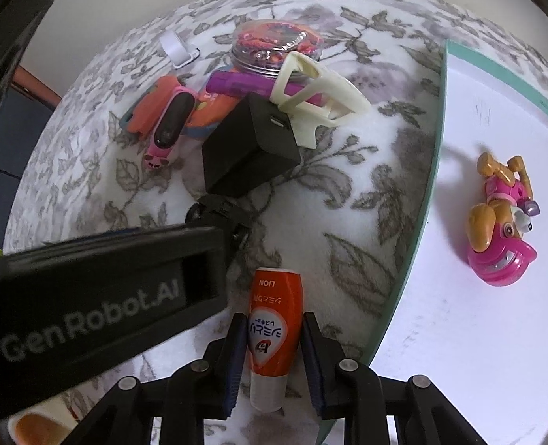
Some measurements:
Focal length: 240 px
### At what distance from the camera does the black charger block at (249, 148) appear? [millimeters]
107 millimetres.

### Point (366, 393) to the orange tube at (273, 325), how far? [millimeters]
54 millimetres.

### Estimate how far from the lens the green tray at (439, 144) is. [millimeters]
100 millimetres.

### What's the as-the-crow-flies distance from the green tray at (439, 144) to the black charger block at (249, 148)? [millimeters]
96 millimetres.

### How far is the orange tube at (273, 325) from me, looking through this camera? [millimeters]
101 millimetres.

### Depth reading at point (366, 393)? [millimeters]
55 millimetres.

